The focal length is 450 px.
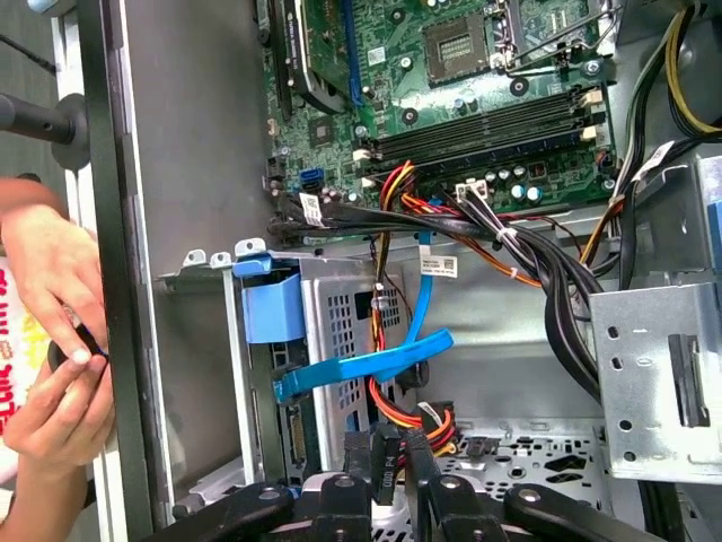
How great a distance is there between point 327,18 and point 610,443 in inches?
11.64

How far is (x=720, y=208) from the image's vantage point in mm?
126

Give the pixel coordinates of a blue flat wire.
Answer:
(361, 364)

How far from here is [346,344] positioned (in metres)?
0.239

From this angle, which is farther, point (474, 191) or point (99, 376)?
point (99, 376)

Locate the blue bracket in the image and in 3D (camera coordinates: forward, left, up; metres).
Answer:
(271,299), at (0.203, 0.040, -0.011)

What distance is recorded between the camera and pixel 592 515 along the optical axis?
0.096 meters

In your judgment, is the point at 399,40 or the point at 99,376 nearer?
the point at 399,40

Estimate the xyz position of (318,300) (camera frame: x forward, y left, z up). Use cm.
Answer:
(21.3, 1.9, -1.2)

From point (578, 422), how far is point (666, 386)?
0.174 metres

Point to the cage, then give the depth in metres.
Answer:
[339,299], 0.235 metres

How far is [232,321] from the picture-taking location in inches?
8.45

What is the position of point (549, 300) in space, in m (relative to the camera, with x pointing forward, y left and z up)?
(0.199, -0.085, -0.011)

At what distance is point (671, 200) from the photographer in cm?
16.0

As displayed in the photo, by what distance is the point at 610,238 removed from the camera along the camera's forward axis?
246 mm

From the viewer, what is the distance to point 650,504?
157 millimetres

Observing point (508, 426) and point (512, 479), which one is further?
point (508, 426)

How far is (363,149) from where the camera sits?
0.317 m

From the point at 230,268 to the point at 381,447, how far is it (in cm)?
11.1

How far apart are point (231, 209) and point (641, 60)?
0.279 metres
